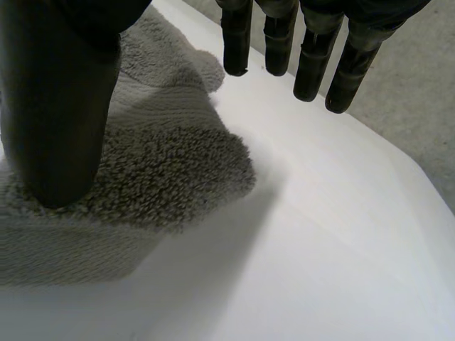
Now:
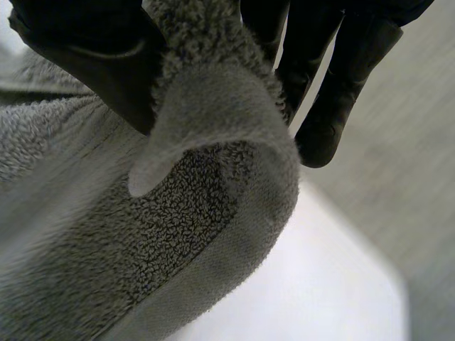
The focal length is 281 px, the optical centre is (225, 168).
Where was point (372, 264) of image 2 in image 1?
[389, 139]
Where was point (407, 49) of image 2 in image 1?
out of view
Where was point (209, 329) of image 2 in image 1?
[313, 157]
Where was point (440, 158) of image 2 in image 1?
[445, 13]
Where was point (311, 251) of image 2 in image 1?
[345, 124]
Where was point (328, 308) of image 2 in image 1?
[380, 159]
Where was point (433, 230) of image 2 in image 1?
[442, 89]
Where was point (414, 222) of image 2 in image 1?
[424, 86]
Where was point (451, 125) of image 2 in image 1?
out of view
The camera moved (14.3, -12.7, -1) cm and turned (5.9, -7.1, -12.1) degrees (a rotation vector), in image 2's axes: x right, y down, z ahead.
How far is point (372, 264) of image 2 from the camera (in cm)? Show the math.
Match in image 1: (389, 139)
Lens distortion: small
Corrected for the turn = (389, 139) rotated by (-5.9, 7.1, 12.1) degrees = (439, 209)
Shift in x = 439 - 372 = 67 px
Pixels from centre = 439 - 225 = 214 px
Depth = (focal length * move right - pixels from centre * move ahead) / shift = (281 * 14.3 - 214 * (-1)) / 67 = (4018.3 - (-214)) / 67 = 4232.3 / 67 = 63.2 cm
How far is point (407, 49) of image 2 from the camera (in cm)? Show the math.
Match in image 1: out of view, so can't triangulate
Depth by eye ≈ 50.5 cm
